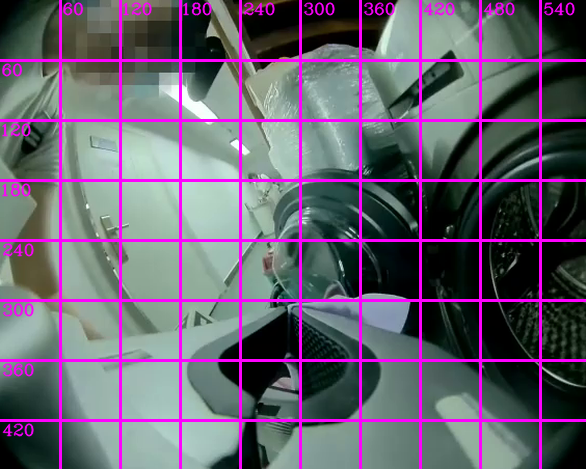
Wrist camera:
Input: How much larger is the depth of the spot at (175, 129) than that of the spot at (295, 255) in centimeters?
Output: 139.5 cm
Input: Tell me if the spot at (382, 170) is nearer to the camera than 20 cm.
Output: No
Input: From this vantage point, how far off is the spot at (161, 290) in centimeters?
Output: 97.7 cm
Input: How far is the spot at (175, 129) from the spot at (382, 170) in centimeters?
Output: 286.2 cm
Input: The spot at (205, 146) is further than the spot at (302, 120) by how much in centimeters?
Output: 216.8 cm
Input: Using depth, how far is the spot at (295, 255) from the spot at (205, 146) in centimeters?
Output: 329.6 cm
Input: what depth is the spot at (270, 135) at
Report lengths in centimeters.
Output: 60.1 cm
